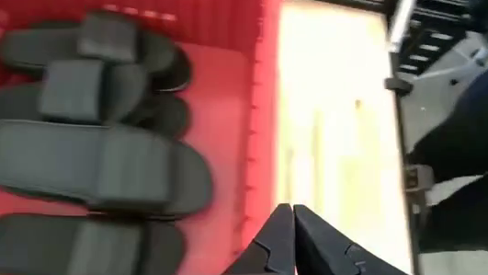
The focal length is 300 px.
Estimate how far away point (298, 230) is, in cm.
8.8
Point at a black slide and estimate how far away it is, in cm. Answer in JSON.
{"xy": [110, 167], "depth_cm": 38.5}
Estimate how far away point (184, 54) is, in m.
0.514
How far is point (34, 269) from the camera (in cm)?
36.9
